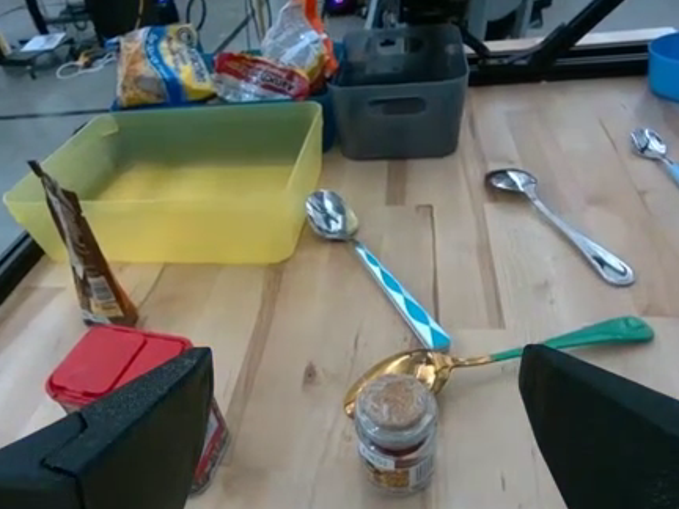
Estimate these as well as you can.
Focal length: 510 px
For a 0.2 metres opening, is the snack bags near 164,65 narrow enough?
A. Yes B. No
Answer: A.
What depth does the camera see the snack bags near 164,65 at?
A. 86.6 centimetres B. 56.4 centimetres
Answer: B.
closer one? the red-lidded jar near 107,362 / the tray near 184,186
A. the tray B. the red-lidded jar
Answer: B.
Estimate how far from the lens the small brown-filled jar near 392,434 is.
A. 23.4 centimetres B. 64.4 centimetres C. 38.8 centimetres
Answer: A.
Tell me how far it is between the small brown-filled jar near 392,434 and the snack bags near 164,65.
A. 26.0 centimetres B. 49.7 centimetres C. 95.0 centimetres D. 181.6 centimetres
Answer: B.
